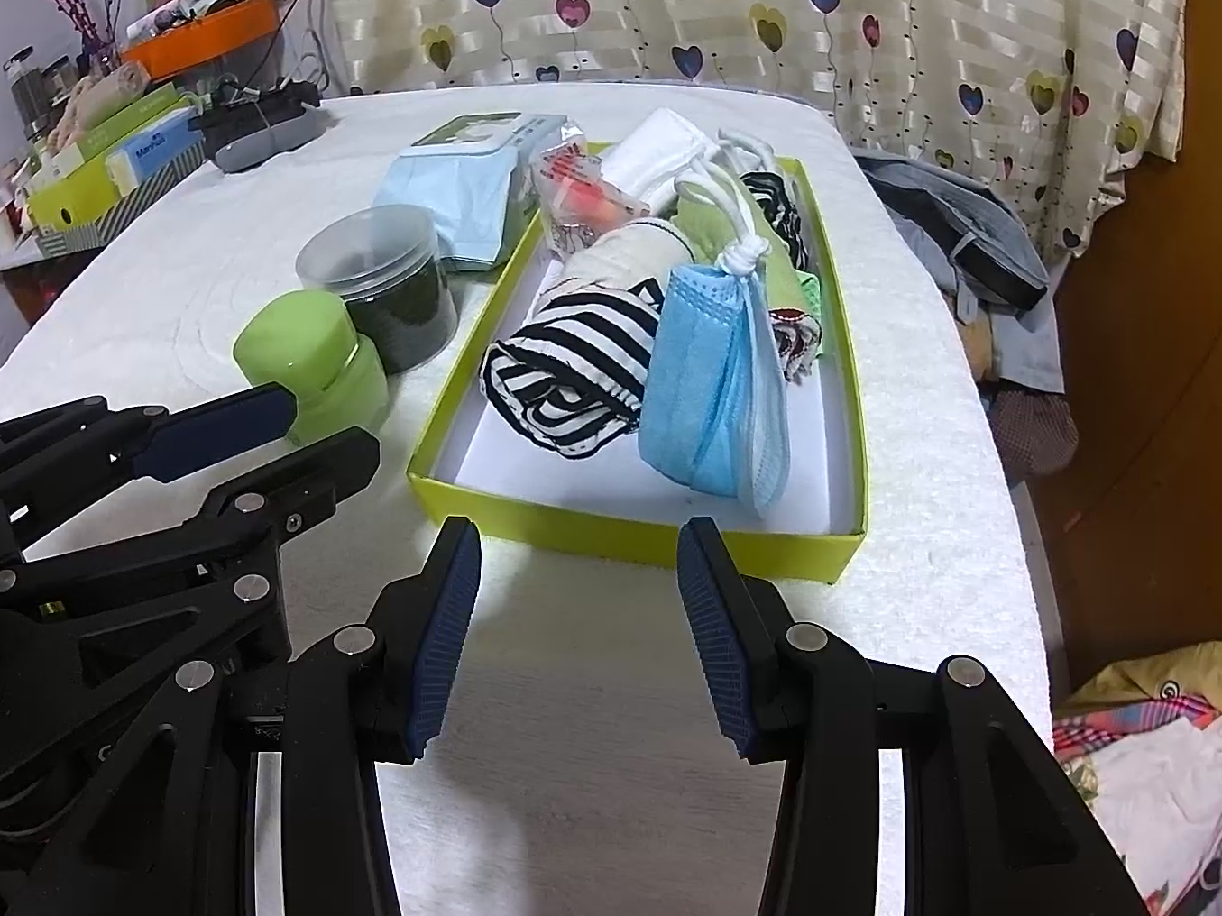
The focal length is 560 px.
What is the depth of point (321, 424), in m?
0.206
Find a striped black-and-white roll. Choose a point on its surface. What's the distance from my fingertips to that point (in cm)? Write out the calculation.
Where the fingertips would meet: pixel (578, 544), depth: about 12.9 cm
Striped black-and-white roll: pixel (569, 380), depth: about 19.2 cm
Ahead = object depth - fingertip depth = 19.2 - 12.9 = 6.3 cm
Right of the fingertips: about -0.2 cm
Down from the fingertips: about -4.1 cm
Straight-line distance = sqrt(ahead^2 + right^2 + down^2) = sqrt(6.3^2 + (-0.2)^2 + (-4.1)^2) = 7.5 cm
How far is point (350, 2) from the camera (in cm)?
58.5
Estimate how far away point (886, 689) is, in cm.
6.6
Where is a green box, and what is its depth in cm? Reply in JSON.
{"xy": [775, 554], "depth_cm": 16.0}
